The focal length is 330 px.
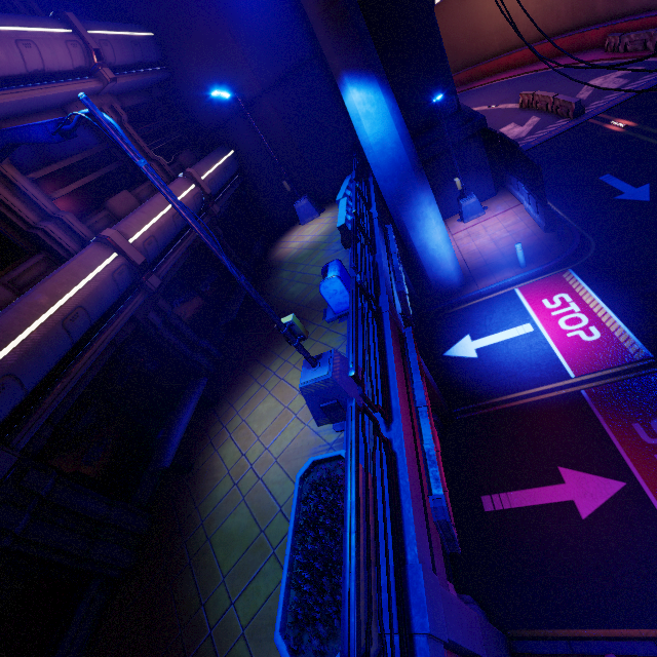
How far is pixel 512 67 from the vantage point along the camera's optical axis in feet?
101

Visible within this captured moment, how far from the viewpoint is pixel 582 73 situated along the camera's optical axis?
2250cm

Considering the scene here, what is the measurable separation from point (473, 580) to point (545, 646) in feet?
4.89

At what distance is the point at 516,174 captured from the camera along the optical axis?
15.2m

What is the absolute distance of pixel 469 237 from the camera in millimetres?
15758

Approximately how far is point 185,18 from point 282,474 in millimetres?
16487

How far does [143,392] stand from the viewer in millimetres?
8562

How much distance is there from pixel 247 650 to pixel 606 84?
30.0 meters

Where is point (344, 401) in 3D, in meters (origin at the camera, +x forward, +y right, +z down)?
(6.02, 0.29, 1.34)

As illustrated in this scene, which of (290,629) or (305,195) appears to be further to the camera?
(305,195)

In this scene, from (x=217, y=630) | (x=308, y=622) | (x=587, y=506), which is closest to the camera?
(x=308, y=622)

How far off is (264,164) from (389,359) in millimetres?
13357

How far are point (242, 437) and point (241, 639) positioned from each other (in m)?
3.51

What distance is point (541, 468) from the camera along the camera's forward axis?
7980 millimetres

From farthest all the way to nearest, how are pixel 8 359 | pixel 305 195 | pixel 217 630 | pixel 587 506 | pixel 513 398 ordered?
pixel 305 195
pixel 513 398
pixel 587 506
pixel 8 359
pixel 217 630

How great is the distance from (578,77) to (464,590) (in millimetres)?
30816

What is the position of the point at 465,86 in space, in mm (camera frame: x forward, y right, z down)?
(35250, 14706, -25942)

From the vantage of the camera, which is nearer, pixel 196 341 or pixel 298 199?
pixel 196 341

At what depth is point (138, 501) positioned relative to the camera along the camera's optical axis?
7285 mm

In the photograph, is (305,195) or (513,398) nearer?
(513,398)

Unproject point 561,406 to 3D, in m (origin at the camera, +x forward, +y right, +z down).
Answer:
(8.72, 6.17, 2.06)

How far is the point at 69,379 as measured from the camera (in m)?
6.30

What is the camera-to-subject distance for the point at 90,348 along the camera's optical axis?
271 inches
